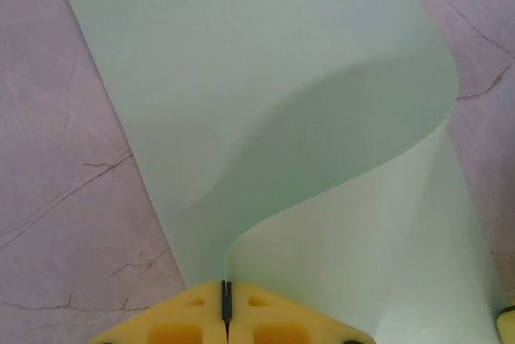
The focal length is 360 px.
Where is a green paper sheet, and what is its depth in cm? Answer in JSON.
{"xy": [280, 77], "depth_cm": 10.6}
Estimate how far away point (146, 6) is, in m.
0.100
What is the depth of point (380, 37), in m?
0.111
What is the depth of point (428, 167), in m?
0.115
